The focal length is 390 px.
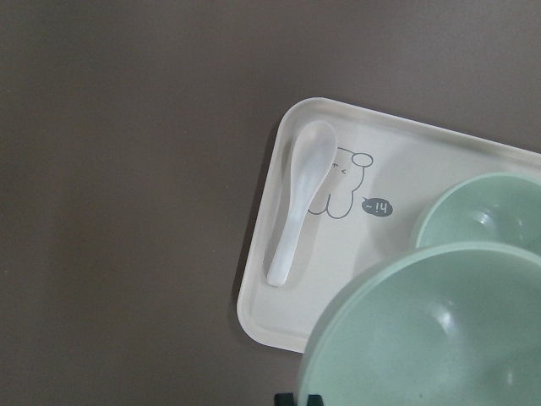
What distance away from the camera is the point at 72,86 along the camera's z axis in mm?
337

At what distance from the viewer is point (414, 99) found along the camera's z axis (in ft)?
1.153

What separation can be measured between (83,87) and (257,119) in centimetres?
15.2

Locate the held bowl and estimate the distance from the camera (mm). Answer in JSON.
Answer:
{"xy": [440, 337], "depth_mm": 200}

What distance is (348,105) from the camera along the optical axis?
1.111ft

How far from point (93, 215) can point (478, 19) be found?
15.06 inches

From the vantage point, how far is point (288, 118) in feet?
1.104

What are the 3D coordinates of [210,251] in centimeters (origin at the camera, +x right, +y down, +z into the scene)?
(-5.4, 4.1, 35.0)

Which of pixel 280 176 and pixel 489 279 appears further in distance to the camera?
pixel 280 176

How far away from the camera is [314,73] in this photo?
0.346m

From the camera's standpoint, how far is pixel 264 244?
0.349 m

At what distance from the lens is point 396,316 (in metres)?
0.195

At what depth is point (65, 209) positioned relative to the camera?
342 mm

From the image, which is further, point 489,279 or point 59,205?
point 59,205

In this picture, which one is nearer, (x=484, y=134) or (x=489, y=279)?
(x=489, y=279)

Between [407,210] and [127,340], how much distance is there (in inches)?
10.93

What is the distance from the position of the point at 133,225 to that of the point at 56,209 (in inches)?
2.65

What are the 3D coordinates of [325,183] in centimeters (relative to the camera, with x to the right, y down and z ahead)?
(4.8, -2.0, 35.0)
